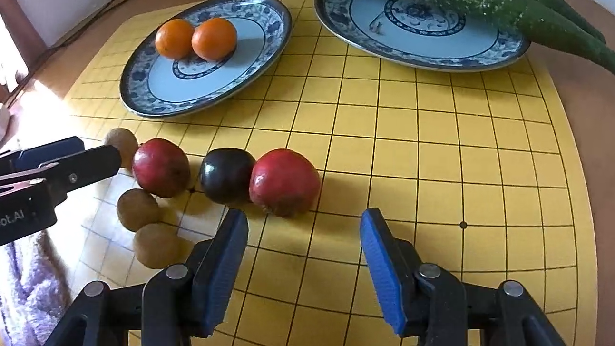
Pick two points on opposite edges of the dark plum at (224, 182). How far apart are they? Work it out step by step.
True size ~ 2.7 cm
Edge pixels: (221, 203), (230, 148)
Size in the image = sqrt((230 - 221)**2 + (203 - 148)**2) = 56 px
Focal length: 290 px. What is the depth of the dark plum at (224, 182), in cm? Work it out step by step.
Depth = focal length * true size / size in the image = 290 * 2.7 / 56 = 14.0 cm
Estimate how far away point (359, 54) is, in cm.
19.4
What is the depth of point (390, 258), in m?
0.081
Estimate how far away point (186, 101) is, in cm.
18.9
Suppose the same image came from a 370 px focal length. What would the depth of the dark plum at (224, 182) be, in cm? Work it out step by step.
Depth = focal length * true size / size in the image = 370 * 2.7 / 56 = 17.8 cm
